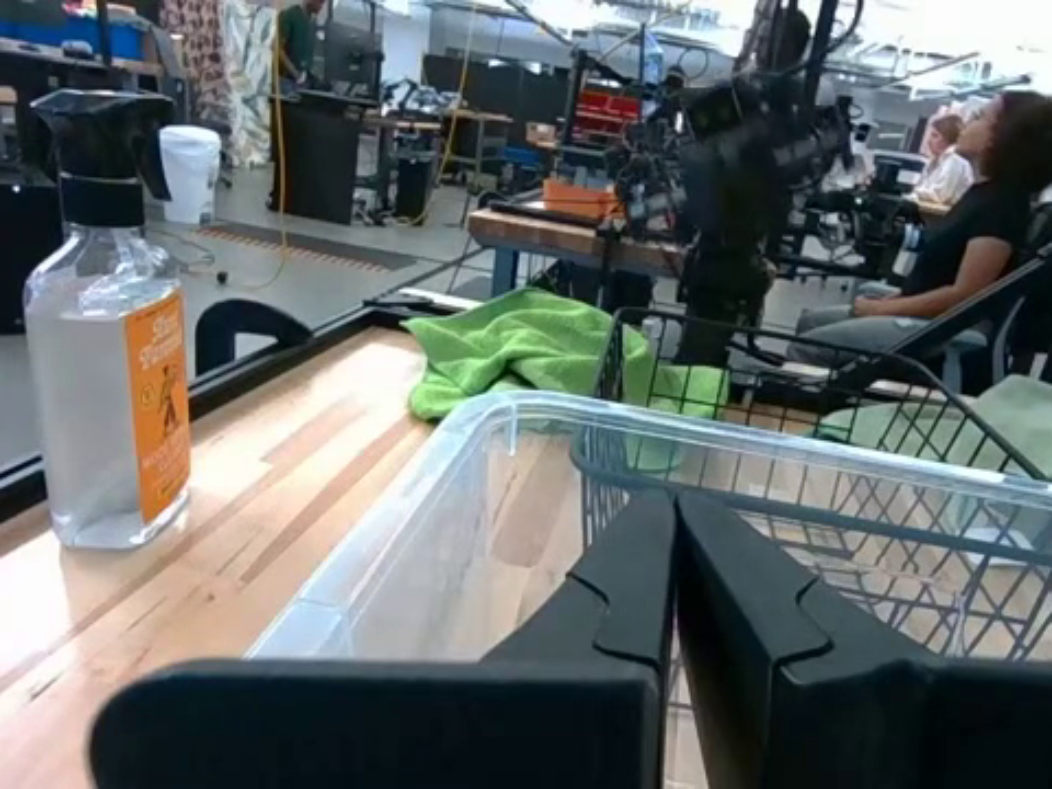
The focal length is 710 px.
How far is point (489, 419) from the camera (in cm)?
24.8
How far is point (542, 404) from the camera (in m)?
0.262
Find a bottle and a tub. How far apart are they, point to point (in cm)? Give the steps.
Bottle: at (110, 329), depth ~ 32.8 cm
Tub: at (785, 494), depth ~ 26.2 cm
Offset in the image plane ~ 30.6 cm
Depth offset = 32.8 - 26.2 = 6.6 cm
Distance = sqrt(offset in the image plane**2 + depth offset**2) = sqrt(30.6**2 + 6.6**2) = 31.3 cm
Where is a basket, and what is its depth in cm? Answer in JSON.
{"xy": [875, 474], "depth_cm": 25.7}
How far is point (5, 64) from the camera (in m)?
3.251
